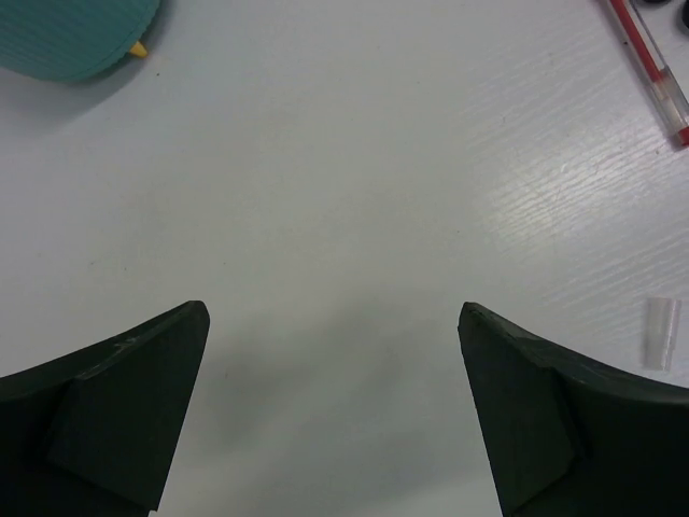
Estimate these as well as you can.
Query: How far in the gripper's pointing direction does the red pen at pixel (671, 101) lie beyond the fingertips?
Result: 0.095 m
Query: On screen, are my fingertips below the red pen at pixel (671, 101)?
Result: Yes
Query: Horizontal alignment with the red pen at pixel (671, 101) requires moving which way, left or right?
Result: Right
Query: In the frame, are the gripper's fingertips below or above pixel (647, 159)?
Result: Below
